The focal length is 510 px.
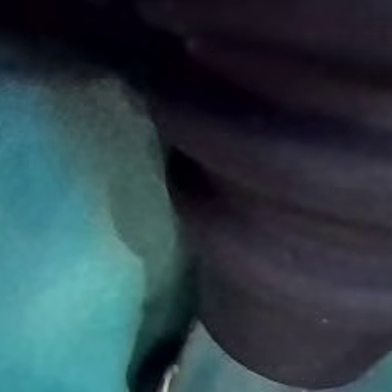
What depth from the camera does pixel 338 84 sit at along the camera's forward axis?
6.2 centimetres

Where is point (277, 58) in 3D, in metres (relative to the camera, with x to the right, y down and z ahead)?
(0.009, -0.015, 0.066)

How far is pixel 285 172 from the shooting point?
6.3cm

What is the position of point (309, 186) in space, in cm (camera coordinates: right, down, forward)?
(1.2, -0.1, 6.3)

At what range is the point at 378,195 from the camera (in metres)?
0.064

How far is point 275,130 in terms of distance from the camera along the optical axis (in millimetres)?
63

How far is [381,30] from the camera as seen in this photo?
57 mm

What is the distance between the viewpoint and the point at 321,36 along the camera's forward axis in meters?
0.061

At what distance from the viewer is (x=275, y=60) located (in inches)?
2.59

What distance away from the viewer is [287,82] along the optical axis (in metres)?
0.064

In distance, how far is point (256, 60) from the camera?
0.067m
